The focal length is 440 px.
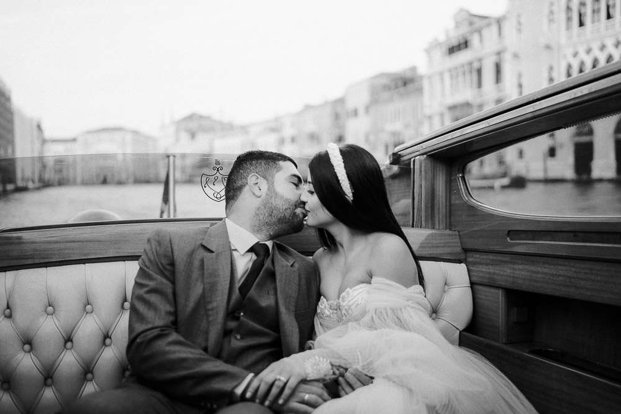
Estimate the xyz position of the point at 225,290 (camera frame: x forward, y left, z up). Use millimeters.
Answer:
(1548, 295, -289)

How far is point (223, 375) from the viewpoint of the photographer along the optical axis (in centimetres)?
139

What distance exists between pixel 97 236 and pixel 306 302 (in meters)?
0.89

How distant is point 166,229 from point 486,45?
29.8 metres

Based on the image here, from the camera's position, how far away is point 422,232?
2.18 m

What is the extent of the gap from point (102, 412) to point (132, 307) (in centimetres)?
35

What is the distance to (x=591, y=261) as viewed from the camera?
155cm

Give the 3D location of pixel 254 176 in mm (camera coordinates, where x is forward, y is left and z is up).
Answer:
(1793, 226, 123)

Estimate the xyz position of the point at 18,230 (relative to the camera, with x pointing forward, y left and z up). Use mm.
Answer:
(1809, 1185, -96)

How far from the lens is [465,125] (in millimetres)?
1994

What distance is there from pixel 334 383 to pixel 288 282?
39 centimetres

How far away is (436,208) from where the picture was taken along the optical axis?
2344mm

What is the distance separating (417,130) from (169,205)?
2784 centimetres

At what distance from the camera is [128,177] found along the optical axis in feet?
8.57

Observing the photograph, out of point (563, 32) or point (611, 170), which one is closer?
point (611, 170)

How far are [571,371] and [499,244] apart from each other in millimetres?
592

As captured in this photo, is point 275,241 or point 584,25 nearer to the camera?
point 275,241

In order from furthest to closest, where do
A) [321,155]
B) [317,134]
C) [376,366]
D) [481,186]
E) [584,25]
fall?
[317,134]
[584,25]
[481,186]
[321,155]
[376,366]

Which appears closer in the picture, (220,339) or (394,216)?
(220,339)

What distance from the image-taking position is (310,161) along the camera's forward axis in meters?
1.83

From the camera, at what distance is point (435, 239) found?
2.17 metres

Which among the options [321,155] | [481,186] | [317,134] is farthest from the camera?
[317,134]

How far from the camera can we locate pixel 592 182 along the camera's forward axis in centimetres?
169
